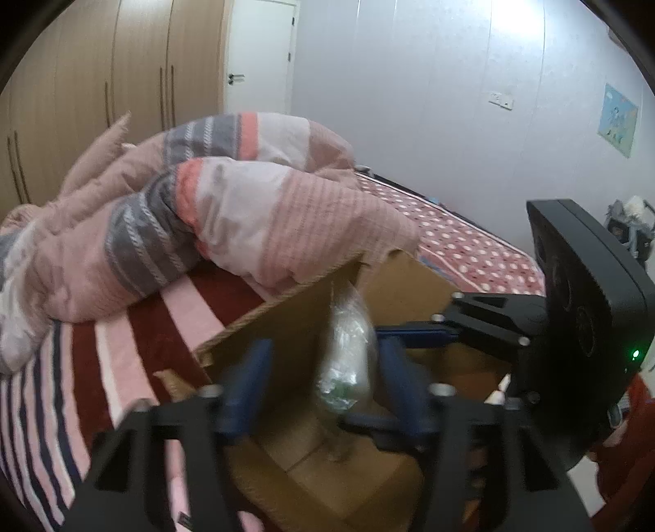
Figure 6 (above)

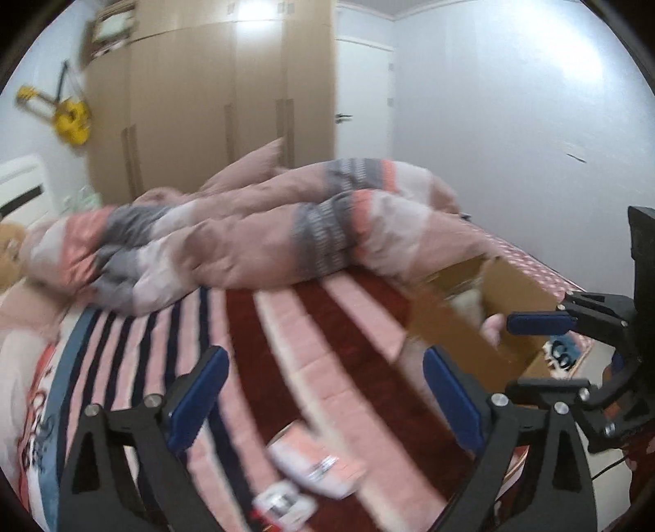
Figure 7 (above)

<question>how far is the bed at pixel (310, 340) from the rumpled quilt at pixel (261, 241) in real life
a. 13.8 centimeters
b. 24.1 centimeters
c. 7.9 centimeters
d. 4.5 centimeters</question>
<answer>b.</answer>
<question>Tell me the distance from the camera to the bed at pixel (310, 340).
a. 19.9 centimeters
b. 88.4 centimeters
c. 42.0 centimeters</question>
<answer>c.</answer>
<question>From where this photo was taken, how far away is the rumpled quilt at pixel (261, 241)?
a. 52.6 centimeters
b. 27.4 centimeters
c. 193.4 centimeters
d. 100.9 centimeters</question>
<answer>a.</answer>
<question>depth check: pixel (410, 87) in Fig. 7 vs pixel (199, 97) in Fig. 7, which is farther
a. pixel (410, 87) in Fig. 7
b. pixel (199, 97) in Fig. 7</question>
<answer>a.</answer>
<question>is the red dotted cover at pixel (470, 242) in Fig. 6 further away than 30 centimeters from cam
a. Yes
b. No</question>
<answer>a.</answer>
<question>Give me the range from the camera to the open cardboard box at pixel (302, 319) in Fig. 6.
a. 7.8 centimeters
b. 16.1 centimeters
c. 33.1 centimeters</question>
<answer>b.</answer>
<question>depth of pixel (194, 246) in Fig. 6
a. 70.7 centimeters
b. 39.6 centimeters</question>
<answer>b.</answer>
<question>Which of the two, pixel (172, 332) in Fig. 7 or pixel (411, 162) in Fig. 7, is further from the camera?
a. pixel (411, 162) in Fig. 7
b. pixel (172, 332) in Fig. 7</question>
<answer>a.</answer>
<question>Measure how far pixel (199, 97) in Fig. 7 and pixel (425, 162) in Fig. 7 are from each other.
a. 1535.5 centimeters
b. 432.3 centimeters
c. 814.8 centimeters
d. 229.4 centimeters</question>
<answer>d.</answer>
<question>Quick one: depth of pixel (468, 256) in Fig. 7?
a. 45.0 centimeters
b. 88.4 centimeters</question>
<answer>a.</answer>
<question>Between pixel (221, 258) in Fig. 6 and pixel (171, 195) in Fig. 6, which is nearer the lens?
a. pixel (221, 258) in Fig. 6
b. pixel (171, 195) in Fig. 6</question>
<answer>b.</answer>
